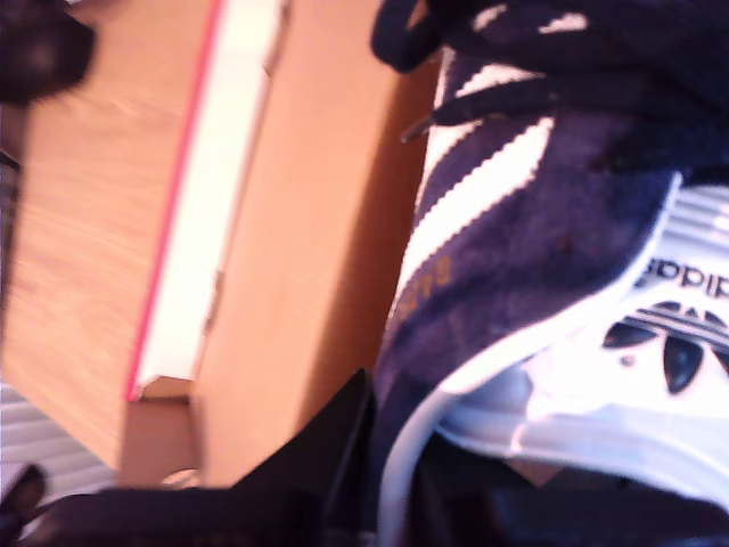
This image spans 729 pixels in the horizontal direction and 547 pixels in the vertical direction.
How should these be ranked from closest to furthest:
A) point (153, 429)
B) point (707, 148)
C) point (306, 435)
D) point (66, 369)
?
point (707, 148) < point (306, 435) < point (153, 429) < point (66, 369)

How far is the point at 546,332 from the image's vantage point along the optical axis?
0.071 meters

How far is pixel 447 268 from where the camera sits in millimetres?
85

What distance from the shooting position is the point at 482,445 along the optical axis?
86mm

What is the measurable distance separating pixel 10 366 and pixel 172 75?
1.136 ft

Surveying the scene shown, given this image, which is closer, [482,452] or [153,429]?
[482,452]

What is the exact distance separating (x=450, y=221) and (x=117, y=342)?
421 millimetres

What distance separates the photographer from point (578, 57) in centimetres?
8.3

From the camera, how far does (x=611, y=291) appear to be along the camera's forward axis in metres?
0.069

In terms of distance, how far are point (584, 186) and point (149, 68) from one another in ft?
1.544

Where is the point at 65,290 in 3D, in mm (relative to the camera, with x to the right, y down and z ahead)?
(-288, 16, 491)

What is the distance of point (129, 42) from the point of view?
477 mm

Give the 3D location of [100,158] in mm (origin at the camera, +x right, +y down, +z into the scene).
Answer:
(-250, -106, 481)

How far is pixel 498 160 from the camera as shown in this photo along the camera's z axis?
86 millimetres

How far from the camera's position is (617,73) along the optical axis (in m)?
0.079

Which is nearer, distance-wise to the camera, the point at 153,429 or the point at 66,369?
the point at 153,429

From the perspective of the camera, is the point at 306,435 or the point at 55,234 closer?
the point at 306,435

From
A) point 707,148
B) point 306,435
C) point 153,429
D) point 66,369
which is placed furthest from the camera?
point 66,369

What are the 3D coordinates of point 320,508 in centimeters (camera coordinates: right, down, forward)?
(-0.7, 3.2, 7.1)

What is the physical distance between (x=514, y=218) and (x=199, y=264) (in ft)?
1.051

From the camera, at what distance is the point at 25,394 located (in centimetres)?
51.4

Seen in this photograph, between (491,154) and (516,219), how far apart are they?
14mm

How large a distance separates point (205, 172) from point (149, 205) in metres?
0.106
